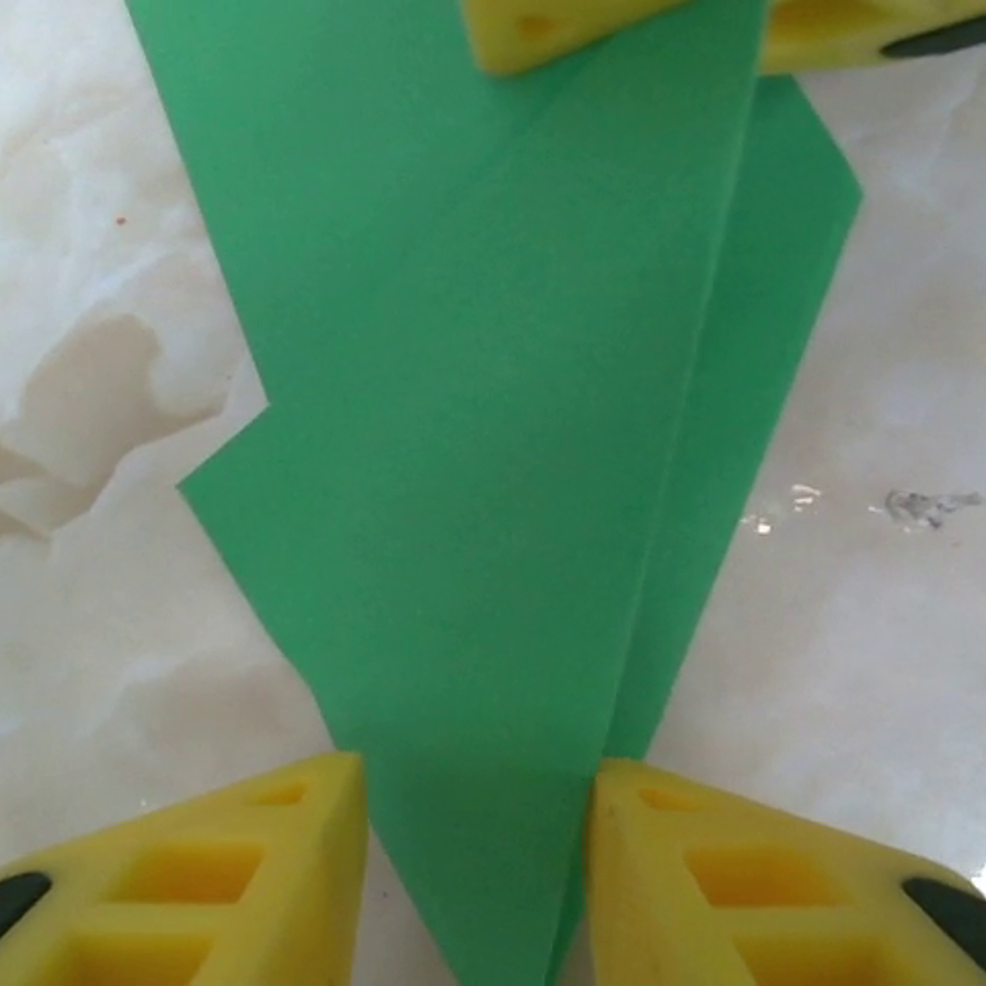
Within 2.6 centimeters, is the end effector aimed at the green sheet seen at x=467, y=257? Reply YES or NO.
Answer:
NO
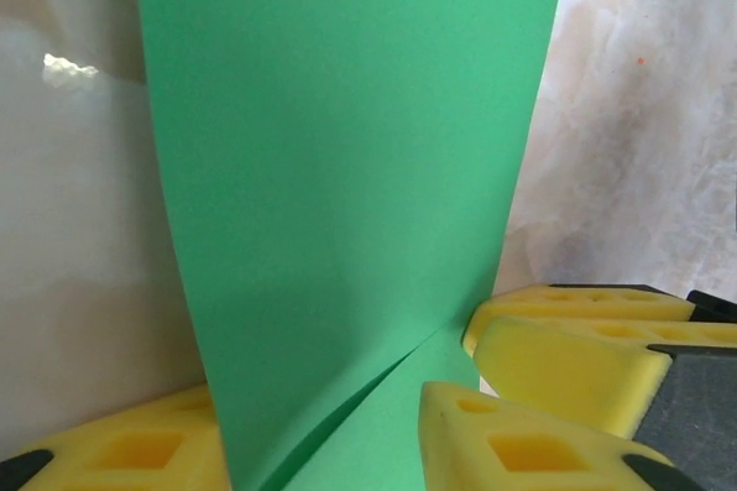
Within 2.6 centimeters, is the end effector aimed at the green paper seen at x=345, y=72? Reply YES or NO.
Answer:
NO
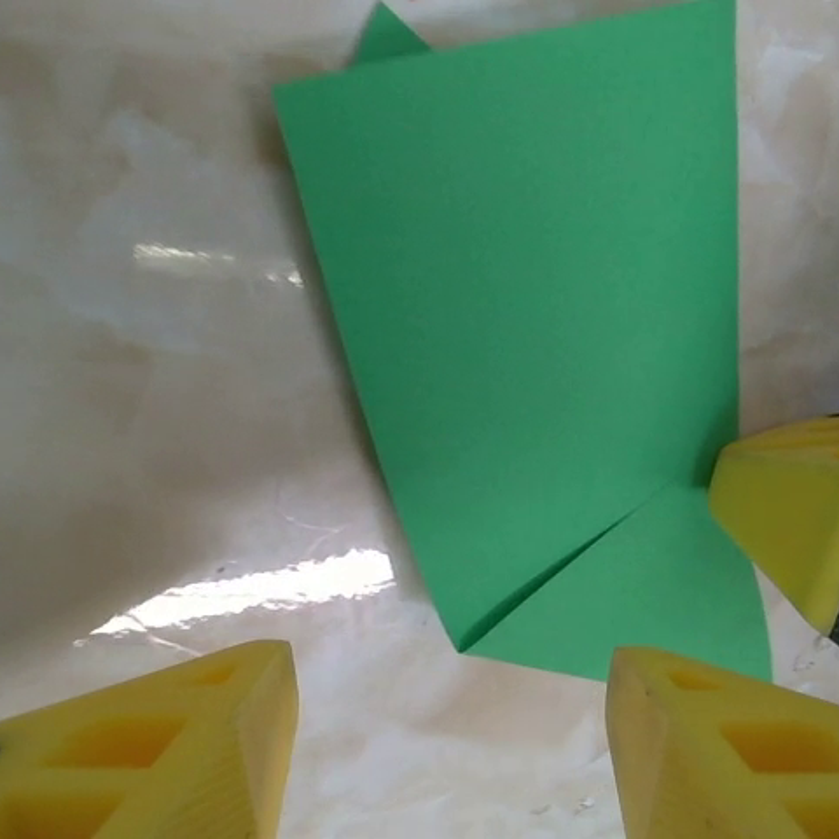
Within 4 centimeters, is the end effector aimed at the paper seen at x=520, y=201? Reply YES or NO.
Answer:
NO
